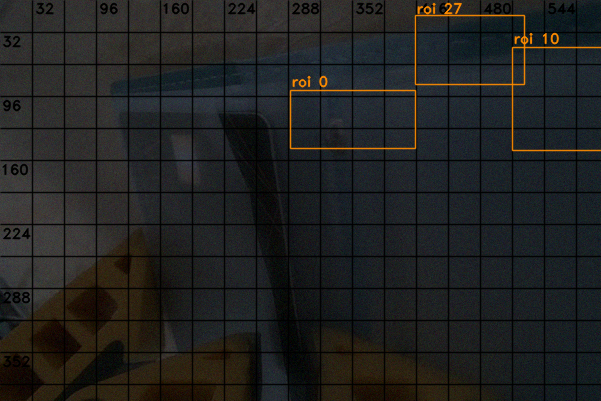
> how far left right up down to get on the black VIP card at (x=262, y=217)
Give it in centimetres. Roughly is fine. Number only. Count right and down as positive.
(0, -3)
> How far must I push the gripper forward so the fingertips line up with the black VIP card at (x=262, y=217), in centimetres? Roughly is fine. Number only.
1
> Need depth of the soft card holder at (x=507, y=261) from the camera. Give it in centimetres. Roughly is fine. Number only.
6
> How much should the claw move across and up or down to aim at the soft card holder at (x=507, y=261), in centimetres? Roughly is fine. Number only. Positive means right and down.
(3, -4)
